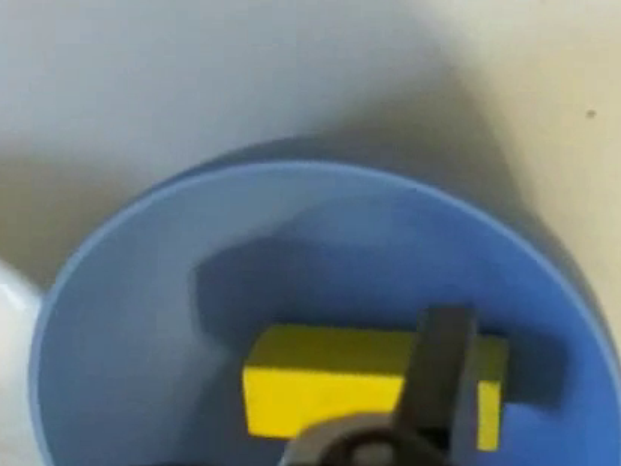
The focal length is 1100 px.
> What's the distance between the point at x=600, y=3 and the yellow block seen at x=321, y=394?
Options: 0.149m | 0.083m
0.149m
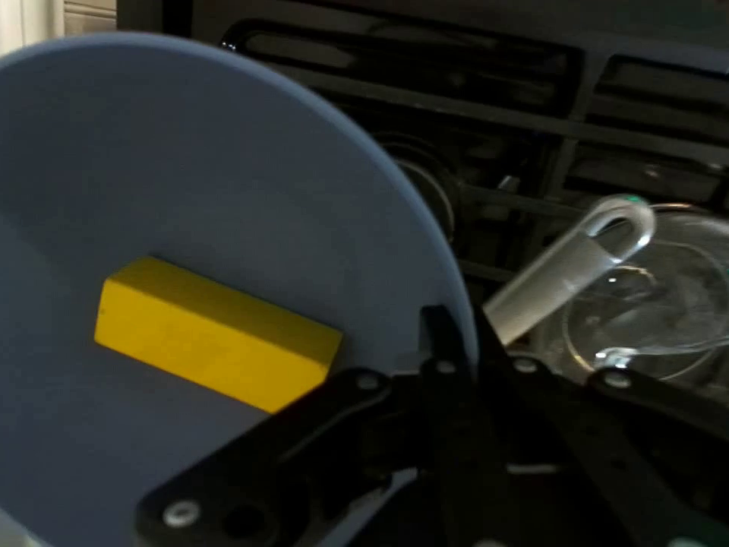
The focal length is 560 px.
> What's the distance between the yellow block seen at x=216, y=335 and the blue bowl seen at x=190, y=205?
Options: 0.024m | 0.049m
0.049m
